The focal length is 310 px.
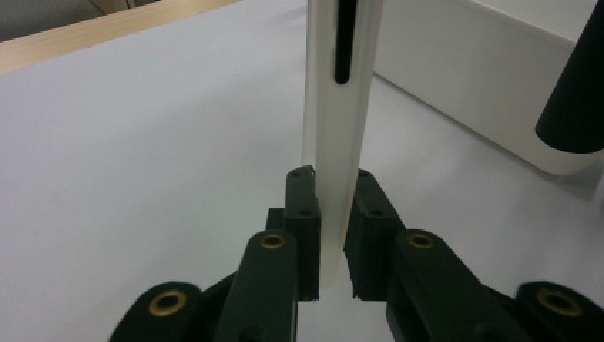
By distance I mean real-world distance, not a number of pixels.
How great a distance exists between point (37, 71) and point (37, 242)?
0.179m

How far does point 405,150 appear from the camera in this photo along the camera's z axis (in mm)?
253

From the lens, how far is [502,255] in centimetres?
19.9

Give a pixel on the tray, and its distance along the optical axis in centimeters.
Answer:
(485, 79), 23.4 centimeters

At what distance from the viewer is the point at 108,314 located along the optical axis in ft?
0.515

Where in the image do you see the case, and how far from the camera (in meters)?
(339, 120), 0.070 meters

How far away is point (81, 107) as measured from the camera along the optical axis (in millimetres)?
249

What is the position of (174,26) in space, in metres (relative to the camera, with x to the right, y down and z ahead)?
(-0.143, -0.162, 0.343)

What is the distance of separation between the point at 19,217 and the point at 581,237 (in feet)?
1.197

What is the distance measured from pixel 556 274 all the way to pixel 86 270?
281 millimetres

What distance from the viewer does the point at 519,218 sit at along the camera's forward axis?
0.715ft

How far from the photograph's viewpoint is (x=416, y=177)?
0.236 meters

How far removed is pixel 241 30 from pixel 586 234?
364mm

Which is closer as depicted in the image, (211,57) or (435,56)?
(435,56)

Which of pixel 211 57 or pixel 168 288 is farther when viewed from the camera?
pixel 211 57

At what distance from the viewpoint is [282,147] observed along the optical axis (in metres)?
0.243

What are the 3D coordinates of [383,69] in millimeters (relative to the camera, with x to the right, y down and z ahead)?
(79, -99, 298)

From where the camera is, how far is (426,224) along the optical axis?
0.210 metres
